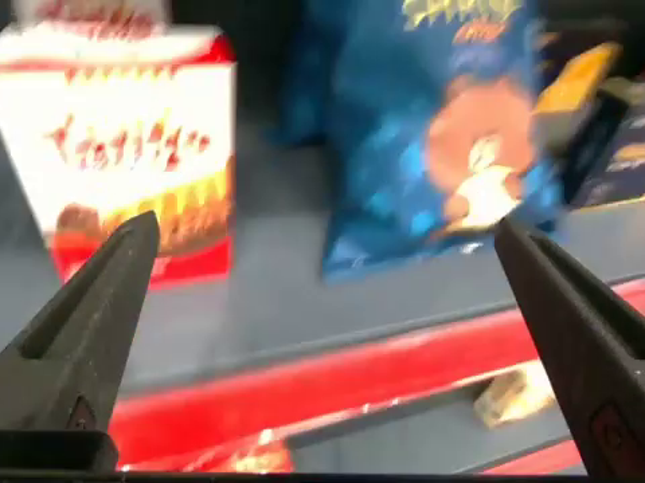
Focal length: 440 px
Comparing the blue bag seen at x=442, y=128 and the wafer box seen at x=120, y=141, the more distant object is the blue bag.
